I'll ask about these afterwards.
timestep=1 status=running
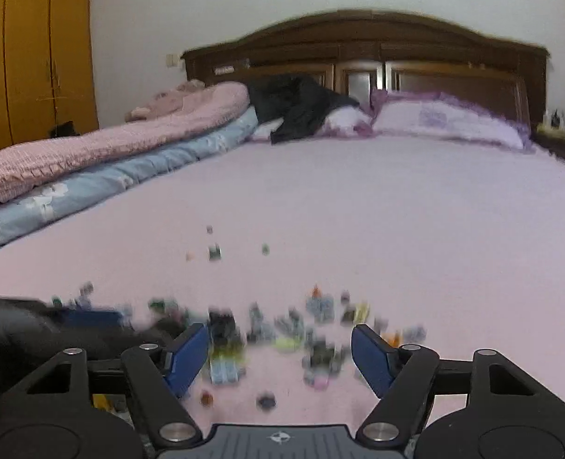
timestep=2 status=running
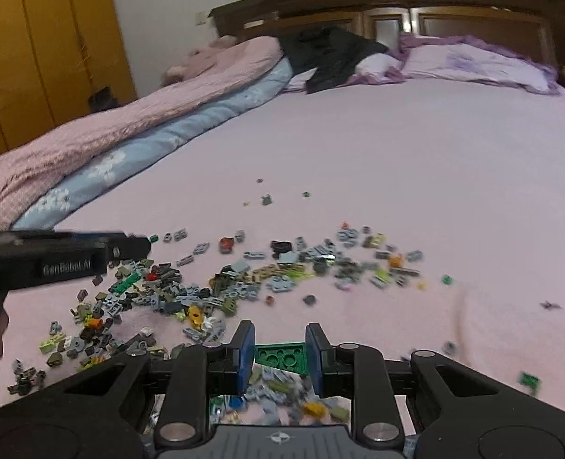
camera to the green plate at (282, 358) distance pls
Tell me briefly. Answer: Somewhere near 133 millimeters.
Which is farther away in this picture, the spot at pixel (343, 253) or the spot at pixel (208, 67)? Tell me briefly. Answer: Looks like the spot at pixel (208, 67).
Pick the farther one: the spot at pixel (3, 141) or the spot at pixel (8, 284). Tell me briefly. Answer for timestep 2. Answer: The spot at pixel (3, 141), by depth.
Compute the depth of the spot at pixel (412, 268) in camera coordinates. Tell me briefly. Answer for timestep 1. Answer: I'd estimate 317 millimeters.
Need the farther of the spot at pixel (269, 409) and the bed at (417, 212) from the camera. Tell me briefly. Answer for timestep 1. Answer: The bed at (417, 212) is farther.
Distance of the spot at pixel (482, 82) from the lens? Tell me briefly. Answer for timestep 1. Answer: Roughly 1424 millimeters.
